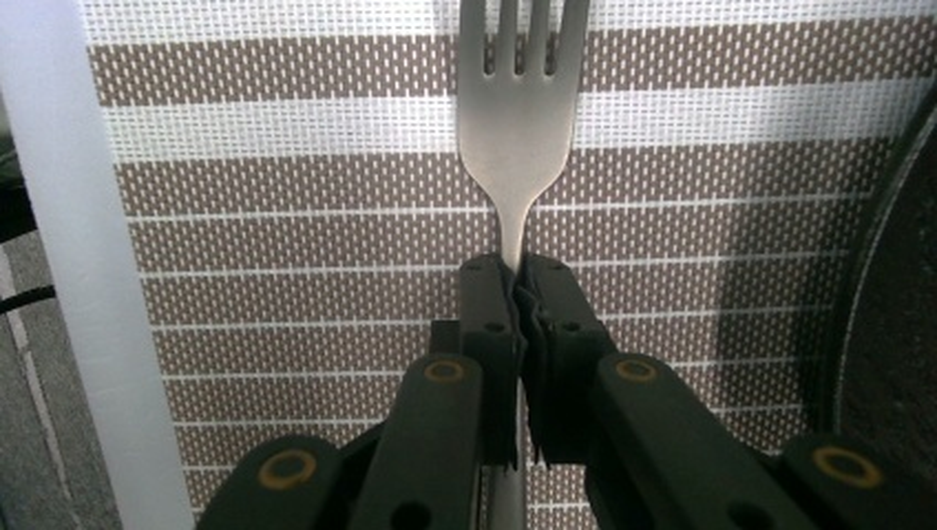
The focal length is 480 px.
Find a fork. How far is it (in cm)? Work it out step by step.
Position in the image: (516, 120)
Opposite edges: (457, 129), (572, 137)
Size in pixels = √((572 - 457)² + (137 - 129)²) = 115 px
Actual size ≈ 2.4 cm
Depth = focal length · actual size / size in pixels = 480 · 2.4 / 115 = 10.0 cm
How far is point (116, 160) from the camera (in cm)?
10.0
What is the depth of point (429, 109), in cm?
9.7
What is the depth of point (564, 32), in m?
0.091
